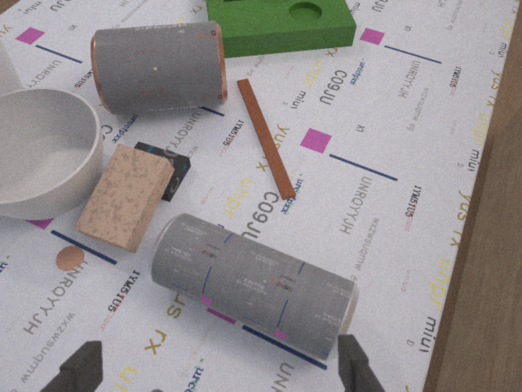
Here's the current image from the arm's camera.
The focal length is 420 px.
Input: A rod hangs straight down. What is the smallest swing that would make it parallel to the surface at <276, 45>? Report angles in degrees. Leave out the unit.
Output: 0
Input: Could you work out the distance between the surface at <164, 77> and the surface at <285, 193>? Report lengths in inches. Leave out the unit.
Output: 6
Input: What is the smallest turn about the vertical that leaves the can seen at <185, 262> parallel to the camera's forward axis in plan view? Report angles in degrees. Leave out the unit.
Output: 67
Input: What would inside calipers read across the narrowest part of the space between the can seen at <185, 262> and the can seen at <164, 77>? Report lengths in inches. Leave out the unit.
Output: 5
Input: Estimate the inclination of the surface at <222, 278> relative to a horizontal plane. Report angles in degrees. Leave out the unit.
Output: 30
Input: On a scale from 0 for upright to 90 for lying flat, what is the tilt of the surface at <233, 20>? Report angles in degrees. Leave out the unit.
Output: 90
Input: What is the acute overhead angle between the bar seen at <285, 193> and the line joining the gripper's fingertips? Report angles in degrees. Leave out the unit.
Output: 75
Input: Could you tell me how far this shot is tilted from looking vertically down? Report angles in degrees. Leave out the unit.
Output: 33
